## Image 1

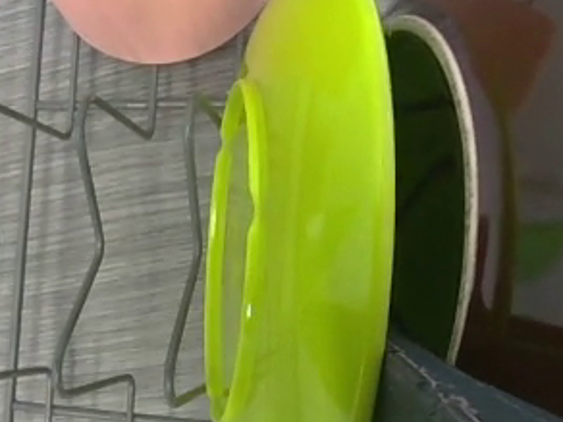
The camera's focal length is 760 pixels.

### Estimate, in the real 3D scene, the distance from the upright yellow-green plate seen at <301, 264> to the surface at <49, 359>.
179 millimeters

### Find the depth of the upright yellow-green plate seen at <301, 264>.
131 millimeters

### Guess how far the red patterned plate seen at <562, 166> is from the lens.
121 millimeters

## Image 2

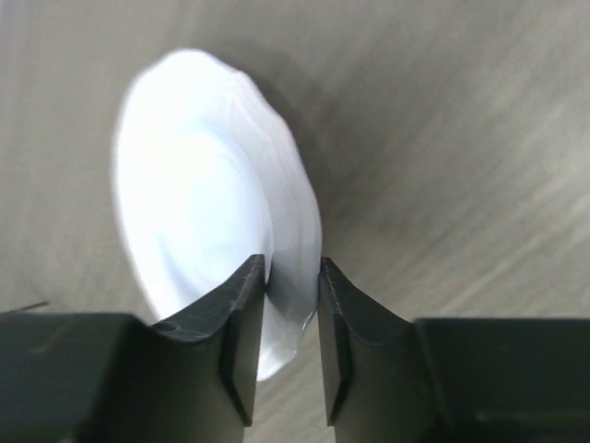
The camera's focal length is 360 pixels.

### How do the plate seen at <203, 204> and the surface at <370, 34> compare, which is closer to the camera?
the surface at <370, 34>

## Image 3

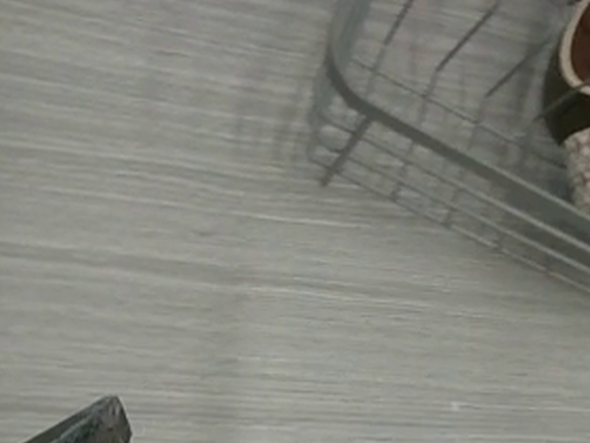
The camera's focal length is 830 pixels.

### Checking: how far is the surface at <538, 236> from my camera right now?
440 millimeters

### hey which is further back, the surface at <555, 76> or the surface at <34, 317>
the surface at <555, 76>

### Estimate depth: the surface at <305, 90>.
431 millimeters

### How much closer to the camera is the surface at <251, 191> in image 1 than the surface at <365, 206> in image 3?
267 millimeters

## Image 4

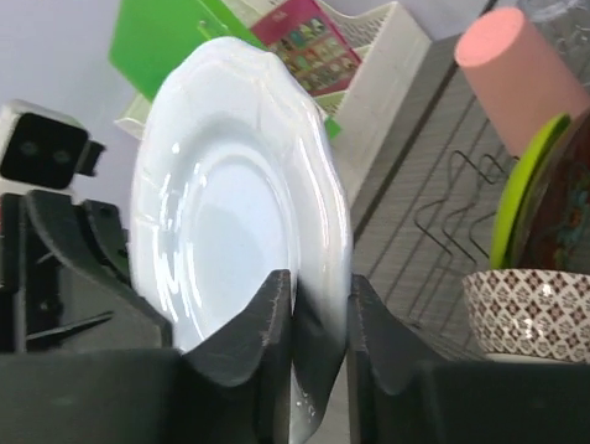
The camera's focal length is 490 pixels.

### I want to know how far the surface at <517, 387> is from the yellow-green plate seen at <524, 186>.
297 millimeters

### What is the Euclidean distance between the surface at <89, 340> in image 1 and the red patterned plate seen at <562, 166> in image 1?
200 millimeters

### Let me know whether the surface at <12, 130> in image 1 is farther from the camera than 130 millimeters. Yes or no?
yes

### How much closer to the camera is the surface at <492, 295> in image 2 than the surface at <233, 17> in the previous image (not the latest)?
291 millimeters

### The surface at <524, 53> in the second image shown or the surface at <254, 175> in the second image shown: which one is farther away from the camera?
the surface at <254, 175> in the second image shown

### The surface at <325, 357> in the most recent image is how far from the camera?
127 millimeters

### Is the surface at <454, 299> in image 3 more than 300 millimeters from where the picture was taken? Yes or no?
yes

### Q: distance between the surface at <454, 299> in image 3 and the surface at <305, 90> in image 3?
130 millimeters

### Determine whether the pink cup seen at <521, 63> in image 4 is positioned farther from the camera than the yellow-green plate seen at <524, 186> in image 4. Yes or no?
yes

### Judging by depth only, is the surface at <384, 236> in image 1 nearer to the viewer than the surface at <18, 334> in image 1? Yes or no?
yes

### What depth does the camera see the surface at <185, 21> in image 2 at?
173 millimeters

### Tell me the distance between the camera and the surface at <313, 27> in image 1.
139 millimeters

